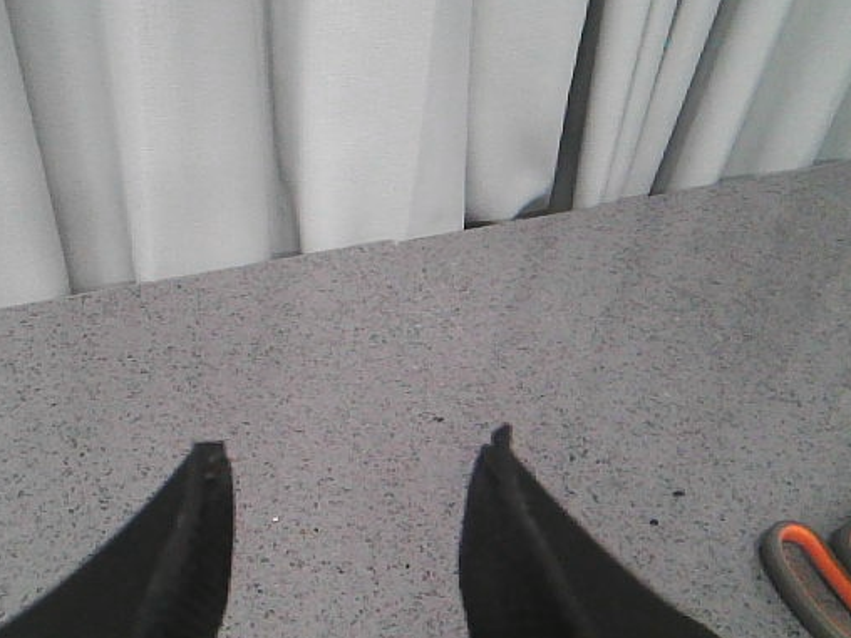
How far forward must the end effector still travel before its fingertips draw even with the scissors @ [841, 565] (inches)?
Estimated 8.8 in.
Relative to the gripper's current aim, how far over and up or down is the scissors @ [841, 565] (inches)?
Approximately 9.3 in to the right and 7.9 in down.
